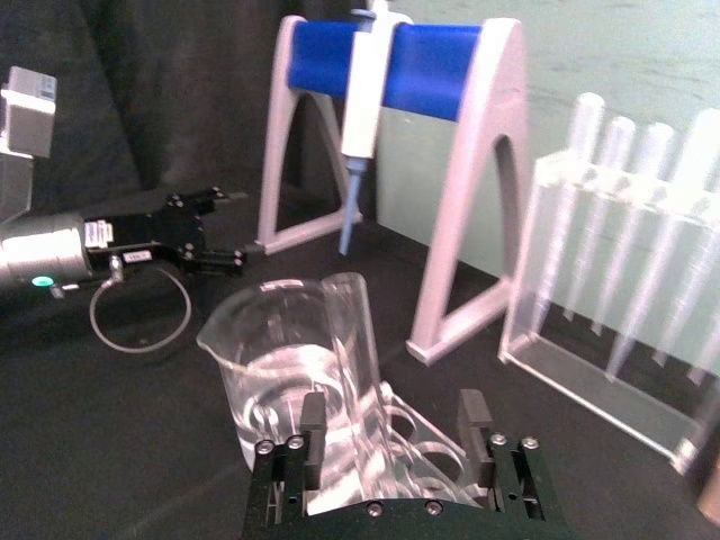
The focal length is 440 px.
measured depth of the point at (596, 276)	73.7 cm
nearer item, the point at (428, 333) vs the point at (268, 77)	the point at (428, 333)
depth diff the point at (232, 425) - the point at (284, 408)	9.5 cm
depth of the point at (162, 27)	69.8 cm
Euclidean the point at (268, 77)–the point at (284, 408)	72.7 cm
